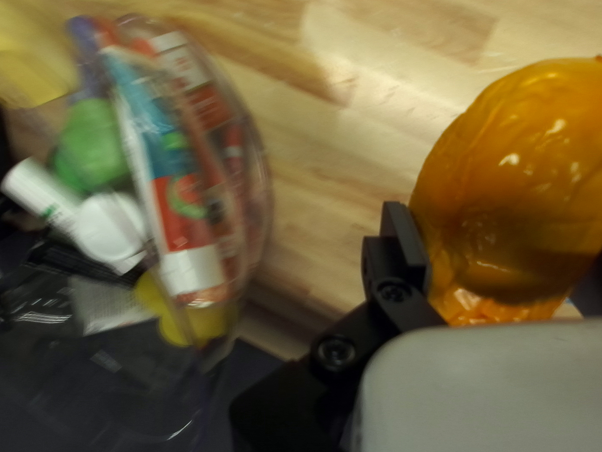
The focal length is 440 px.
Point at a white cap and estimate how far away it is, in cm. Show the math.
Pixel: (110, 228)
Opposite edges: (79, 210), (143, 245)
Apparent span = √((143 - 79)² + (245 - 210)²) = 73 px
True span ≈ 5.0 cm
Depth = focal length × true span / apparent span = 440 × 5.0 / 73 = 30.1 cm
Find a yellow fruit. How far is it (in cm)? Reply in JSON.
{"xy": [533, 162], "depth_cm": 11.5}
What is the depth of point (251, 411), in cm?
8.9
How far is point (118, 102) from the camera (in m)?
0.292
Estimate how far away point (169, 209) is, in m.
0.289
